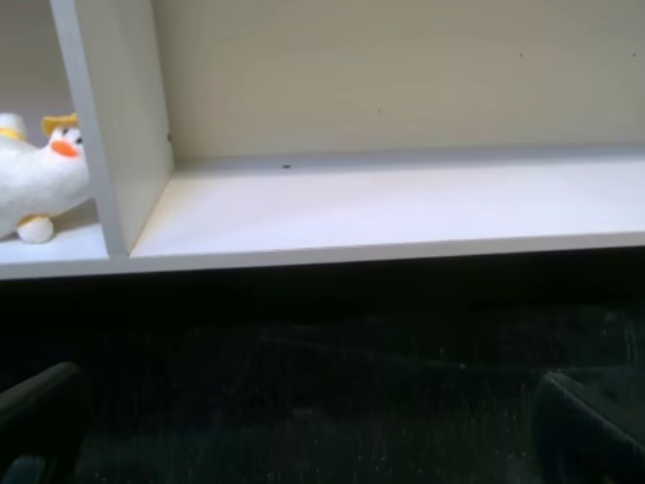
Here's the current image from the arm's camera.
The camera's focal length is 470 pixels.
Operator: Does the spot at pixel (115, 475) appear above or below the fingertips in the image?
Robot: The spot at pixel (115, 475) appears below the fingertips in the image.
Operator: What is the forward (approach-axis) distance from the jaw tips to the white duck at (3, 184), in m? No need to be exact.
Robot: Roughly 0.20 metres ahead of the tips.
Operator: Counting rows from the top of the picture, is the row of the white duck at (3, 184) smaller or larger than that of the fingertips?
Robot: The row number is smaller for the white duck at (3, 184).
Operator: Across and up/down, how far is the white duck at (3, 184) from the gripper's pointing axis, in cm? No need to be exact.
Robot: Move 20 centimetres to the left and 4 centimetres down.
